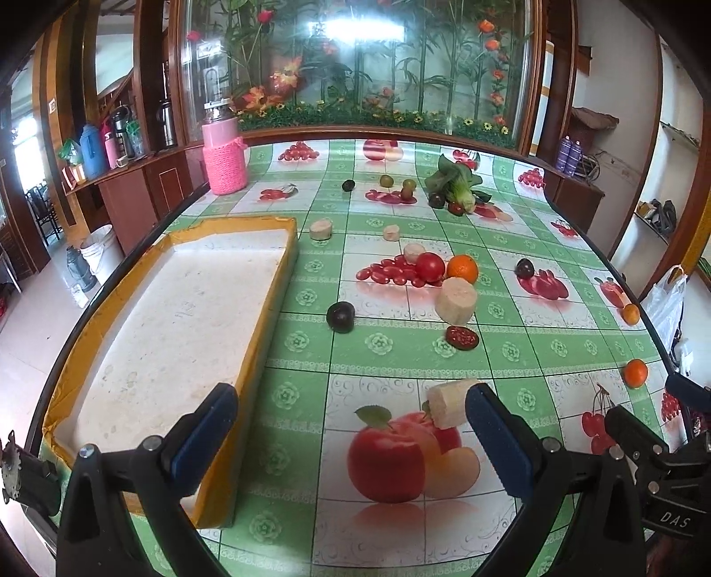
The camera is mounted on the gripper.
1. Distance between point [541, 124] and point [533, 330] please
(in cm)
Roughly 163.7 centimeters.
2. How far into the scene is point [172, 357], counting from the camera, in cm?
Its depth is about 20.0 centimeters.
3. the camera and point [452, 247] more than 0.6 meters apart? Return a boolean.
false
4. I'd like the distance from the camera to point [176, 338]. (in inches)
Its depth is about 8.5 inches.
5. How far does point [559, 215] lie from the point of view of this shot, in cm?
About 47.5 centimeters from the camera.
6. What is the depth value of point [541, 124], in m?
Maybe 1.030 meters.
